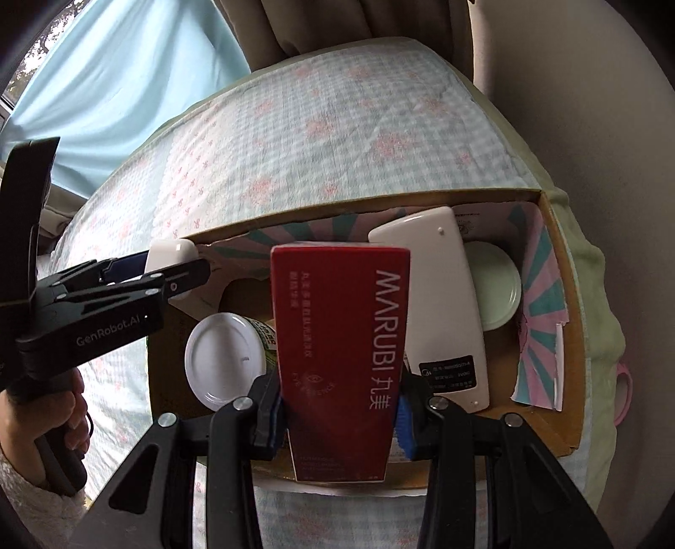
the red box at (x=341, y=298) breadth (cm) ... 4.2
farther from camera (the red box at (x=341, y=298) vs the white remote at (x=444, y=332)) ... white remote
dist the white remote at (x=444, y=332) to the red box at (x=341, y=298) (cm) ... 10.7
